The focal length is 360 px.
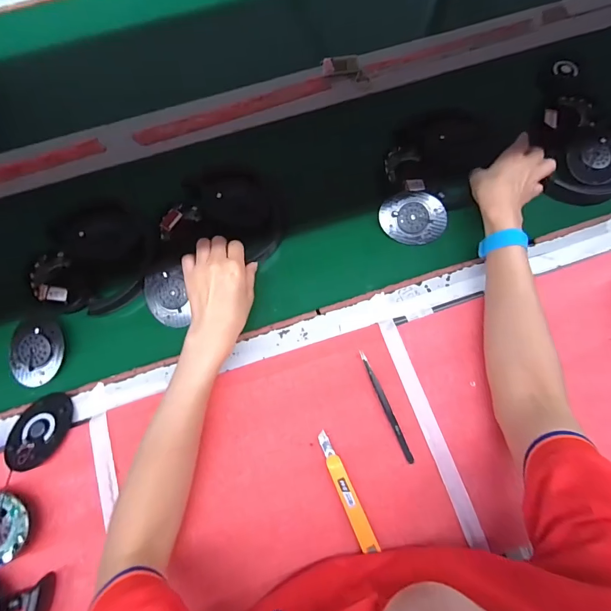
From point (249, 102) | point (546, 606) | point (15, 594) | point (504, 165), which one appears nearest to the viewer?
point (546, 606)

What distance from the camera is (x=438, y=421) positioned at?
416 millimetres

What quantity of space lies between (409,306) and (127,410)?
14.54 inches

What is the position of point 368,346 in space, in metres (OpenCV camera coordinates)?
(0.077, 0.050, 0.446)

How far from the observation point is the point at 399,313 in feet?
1.521

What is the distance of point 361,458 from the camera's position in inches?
16.29

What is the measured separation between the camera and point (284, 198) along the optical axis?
19.82 inches

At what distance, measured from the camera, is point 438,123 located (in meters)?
0.504

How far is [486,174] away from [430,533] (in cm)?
42.5

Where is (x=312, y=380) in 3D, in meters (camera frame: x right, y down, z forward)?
(0.008, 0.090, 0.436)

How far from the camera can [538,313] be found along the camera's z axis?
1.286ft

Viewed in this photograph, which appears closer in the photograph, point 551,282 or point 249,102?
point 551,282

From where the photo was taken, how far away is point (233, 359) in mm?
450

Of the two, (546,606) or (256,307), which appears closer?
(546,606)

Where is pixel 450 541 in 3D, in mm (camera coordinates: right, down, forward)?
(151, 245, 376)

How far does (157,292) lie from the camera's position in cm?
46.0

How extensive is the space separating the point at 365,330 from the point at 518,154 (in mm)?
296

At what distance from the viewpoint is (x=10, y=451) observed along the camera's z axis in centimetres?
40.6

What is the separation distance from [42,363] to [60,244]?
15.3cm

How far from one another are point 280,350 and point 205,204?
0.737 feet

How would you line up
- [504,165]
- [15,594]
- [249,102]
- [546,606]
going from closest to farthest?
[546,606]
[15,594]
[504,165]
[249,102]

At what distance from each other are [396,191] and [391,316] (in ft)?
0.591

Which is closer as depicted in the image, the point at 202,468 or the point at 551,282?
the point at 202,468
